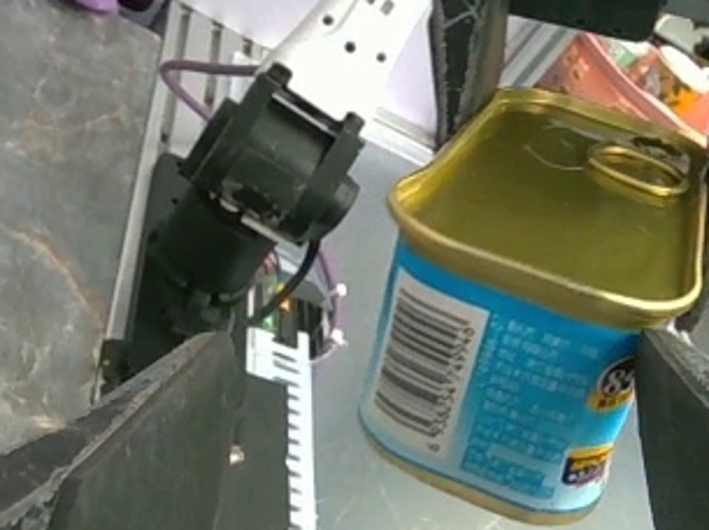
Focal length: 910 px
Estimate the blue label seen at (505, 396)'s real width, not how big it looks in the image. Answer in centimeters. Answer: 4.5
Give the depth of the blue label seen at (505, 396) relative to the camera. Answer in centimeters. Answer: 15.3
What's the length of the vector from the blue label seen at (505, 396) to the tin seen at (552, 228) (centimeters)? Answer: 3.2
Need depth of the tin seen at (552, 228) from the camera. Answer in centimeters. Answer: 16.6
